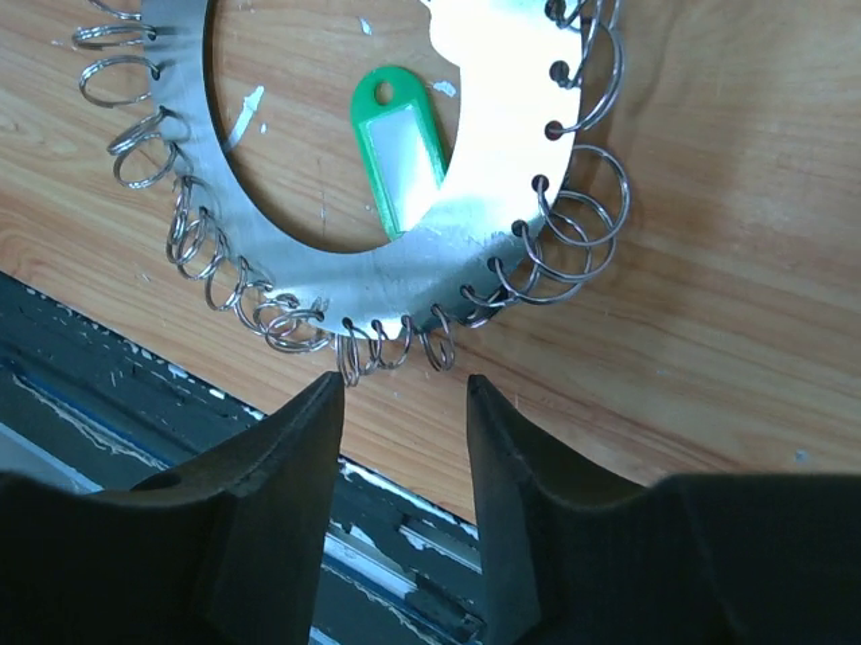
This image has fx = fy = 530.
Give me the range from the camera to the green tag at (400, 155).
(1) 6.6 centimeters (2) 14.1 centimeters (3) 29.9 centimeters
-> 2
